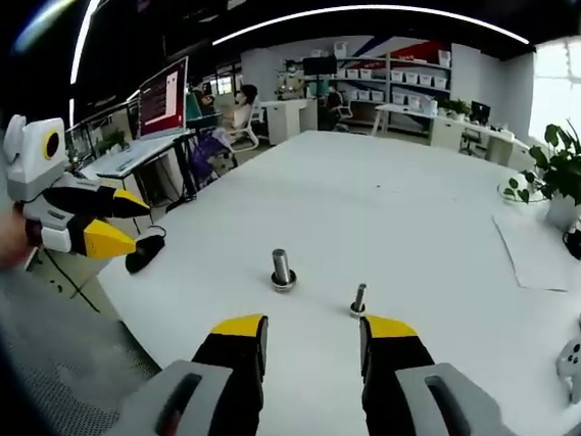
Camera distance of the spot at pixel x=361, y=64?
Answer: 4.31 meters
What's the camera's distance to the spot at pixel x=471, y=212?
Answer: 0.40 meters
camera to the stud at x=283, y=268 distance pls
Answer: 0.28 meters
